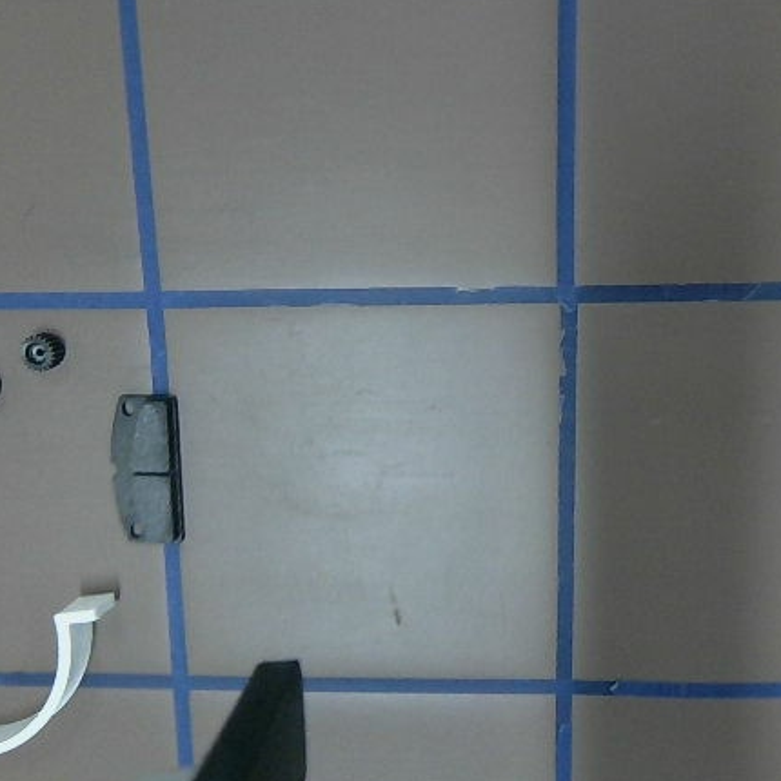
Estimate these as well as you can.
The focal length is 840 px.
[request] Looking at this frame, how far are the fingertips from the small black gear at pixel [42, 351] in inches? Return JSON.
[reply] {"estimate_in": 16.8}
